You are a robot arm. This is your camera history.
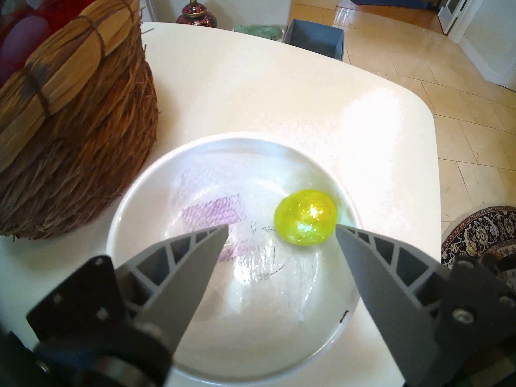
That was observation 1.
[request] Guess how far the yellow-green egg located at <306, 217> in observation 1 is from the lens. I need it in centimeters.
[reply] 12.9
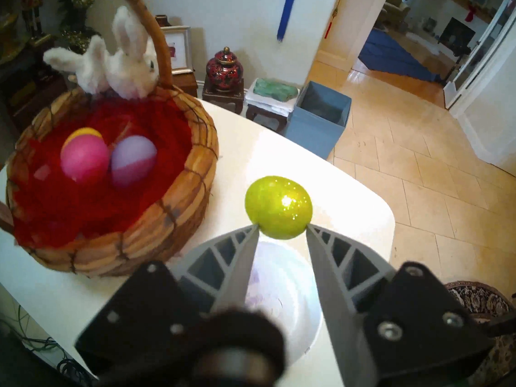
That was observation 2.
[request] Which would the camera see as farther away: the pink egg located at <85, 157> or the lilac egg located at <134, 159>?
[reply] lilac egg
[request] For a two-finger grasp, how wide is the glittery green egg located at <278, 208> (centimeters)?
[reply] 3.8
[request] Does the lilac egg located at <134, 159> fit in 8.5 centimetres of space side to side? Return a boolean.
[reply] True
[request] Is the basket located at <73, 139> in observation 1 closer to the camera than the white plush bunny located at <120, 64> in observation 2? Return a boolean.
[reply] True
